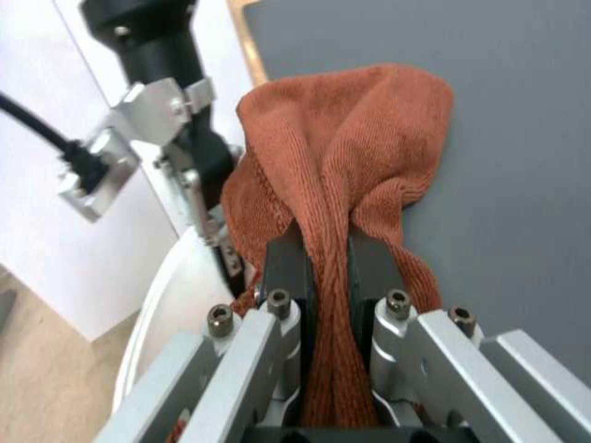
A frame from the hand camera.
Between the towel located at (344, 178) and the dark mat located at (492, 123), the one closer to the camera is the towel.
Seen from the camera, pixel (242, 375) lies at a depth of 2.5 inches.
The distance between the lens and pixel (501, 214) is 5.4 inches.
